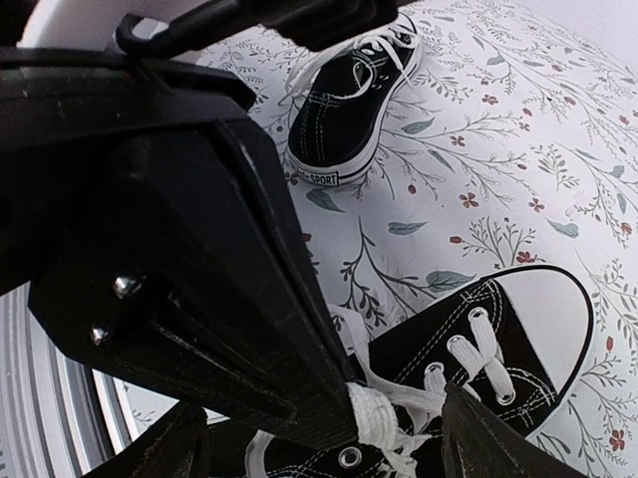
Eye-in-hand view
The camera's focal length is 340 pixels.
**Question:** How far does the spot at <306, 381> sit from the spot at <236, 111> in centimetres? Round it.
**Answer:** 6 cm

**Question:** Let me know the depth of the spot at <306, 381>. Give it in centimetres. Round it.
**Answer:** 7 cm

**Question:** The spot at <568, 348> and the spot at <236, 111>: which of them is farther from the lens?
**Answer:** the spot at <568, 348>

